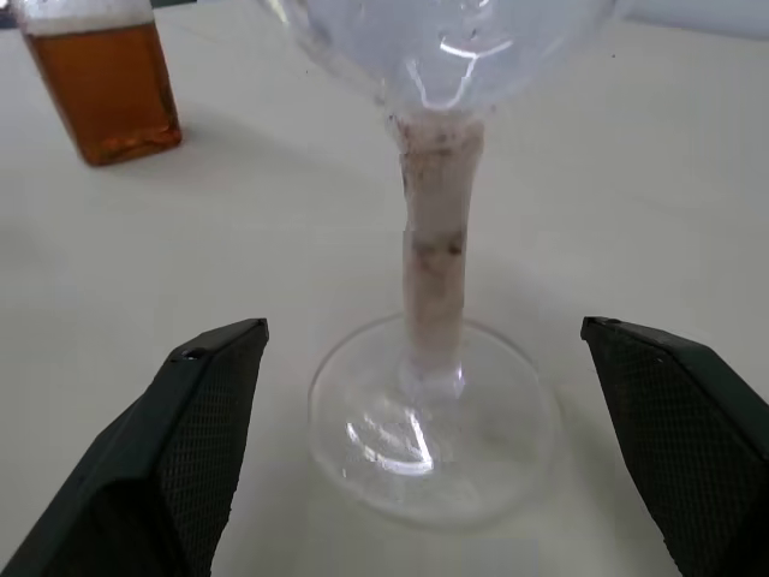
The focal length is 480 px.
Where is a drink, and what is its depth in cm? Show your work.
Location: (100, 63)
Opposite edges: (49, 92), (165, 65)
Size in the image = √((165 − 49)² + (92 − 65)²) = 119 px
True size ≈ 5.6 cm
Distance from the camera = focal length × true size / size in the image = 480 × 5.6 / 119 = 22.6 cm
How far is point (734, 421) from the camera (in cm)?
6.1
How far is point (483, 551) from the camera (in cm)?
9.9
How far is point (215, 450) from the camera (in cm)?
7.2
